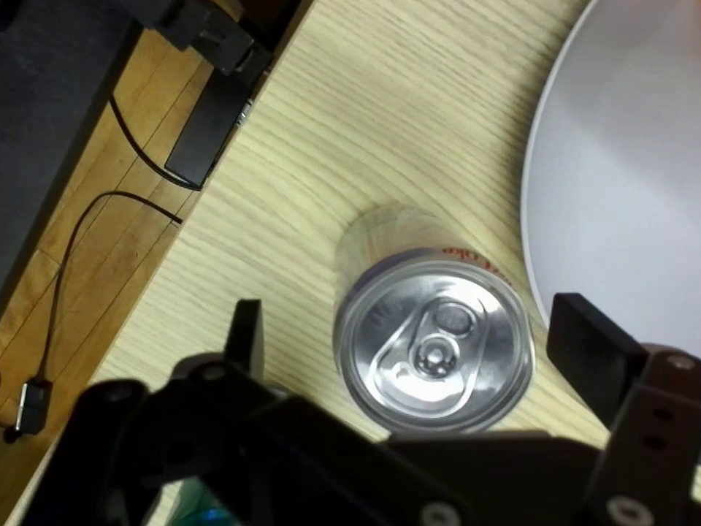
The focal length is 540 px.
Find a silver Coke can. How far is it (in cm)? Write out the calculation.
Position in the image: (433, 334)
Endpoints: (334, 319), (527, 319)
Size in pixels = 527 - 334 = 193 px
Actual size ≈ 5.3 cm
Depth = focal length * actual size / size in pixels = 540 * 5.3 / 193 = 14.8 cm
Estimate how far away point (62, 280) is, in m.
1.065
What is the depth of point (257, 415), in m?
0.095
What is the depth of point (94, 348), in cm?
109.4
